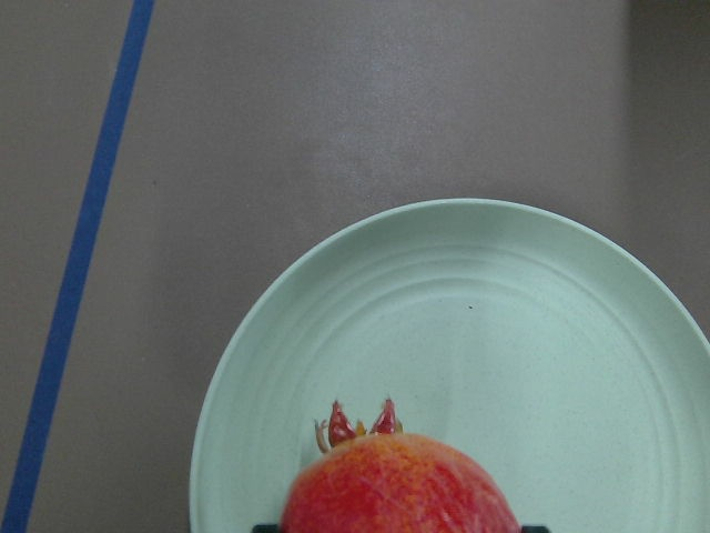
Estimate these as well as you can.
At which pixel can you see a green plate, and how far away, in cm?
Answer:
(534,333), 24.0 cm
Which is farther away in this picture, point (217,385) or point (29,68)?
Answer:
point (29,68)
